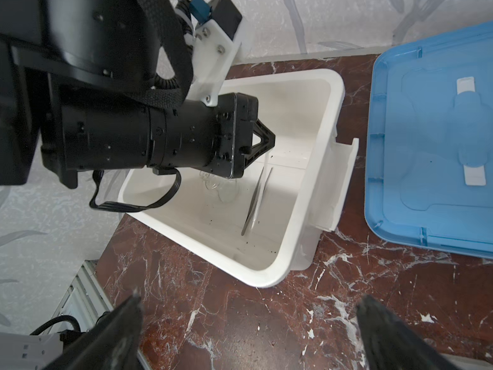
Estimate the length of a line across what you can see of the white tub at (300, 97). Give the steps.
Real size ≈ 24.0 cm
Edges: (205, 259), (338, 75)
Size in pixels = √((338 − 205)² + (259 − 75)²) = 227 px
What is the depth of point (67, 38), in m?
0.10
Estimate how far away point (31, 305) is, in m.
0.59
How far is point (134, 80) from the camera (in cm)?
12.3
